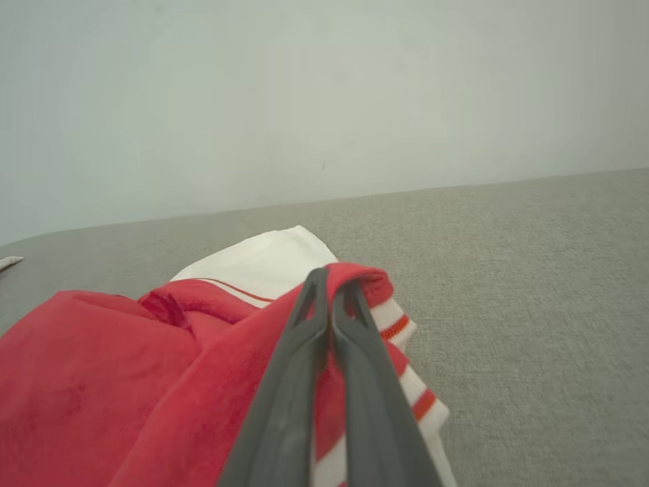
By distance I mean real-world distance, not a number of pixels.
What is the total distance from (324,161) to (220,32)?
228mm

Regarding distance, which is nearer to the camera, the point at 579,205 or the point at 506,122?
the point at 579,205

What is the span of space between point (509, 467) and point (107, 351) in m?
0.227

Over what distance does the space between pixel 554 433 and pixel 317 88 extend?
49.5 cm

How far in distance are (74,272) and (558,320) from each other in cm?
45.1

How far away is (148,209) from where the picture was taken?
669 millimetres

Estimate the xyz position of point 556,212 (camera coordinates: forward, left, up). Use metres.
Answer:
(0.290, -0.213, 0.029)

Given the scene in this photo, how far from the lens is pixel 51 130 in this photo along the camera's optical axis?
61.8cm

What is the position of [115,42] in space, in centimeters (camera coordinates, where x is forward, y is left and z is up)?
(52.2, 31.2, 30.0)

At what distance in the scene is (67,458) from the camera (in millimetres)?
168

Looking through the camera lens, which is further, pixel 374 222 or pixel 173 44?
pixel 173 44

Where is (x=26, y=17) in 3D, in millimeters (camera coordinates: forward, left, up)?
(525, 455, 345)

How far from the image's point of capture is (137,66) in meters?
0.534

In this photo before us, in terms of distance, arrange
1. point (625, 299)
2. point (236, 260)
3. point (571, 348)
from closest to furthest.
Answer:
point (571, 348) < point (625, 299) < point (236, 260)

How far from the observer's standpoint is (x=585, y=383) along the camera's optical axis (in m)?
0.154

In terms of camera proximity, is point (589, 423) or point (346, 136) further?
point (346, 136)

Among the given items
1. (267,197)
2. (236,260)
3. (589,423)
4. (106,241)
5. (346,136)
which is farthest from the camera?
(267,197)

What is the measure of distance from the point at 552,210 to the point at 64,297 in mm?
398

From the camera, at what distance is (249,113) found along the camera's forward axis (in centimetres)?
54.0

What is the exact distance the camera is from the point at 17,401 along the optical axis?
18.9 cm

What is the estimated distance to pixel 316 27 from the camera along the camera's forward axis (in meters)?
0.463

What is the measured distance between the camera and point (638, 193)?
0.977 feet

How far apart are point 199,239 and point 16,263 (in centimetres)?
27.1
